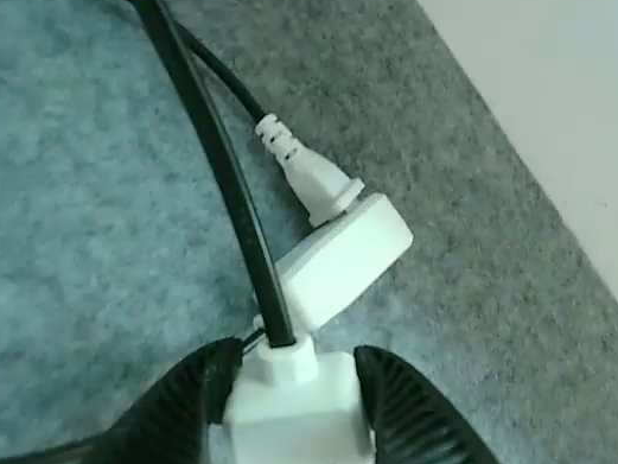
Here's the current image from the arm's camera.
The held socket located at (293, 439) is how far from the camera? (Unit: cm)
Maybe 10.7 centimetres.
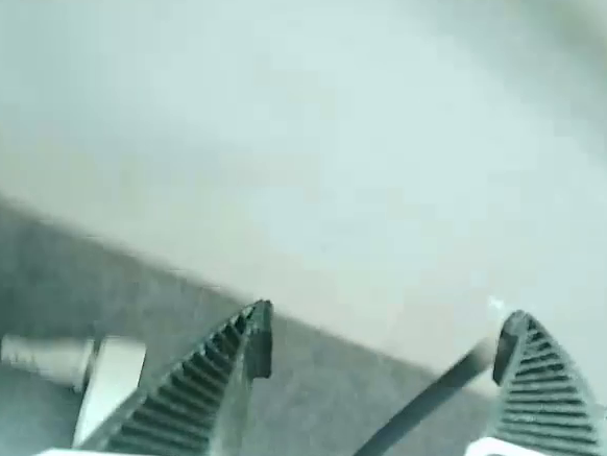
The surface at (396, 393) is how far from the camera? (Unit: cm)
Maybe 32.6 centimetres.
